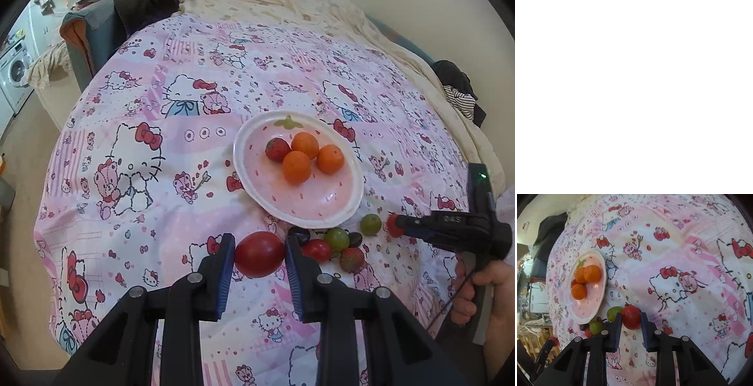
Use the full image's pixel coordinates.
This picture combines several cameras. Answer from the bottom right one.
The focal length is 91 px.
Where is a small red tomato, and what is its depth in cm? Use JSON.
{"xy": [630, 317], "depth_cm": 11.9}
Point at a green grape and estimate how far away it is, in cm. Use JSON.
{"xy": [613, 312], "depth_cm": 14.6}
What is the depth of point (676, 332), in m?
0.098
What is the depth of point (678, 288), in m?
0.103
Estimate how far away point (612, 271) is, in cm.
17.6
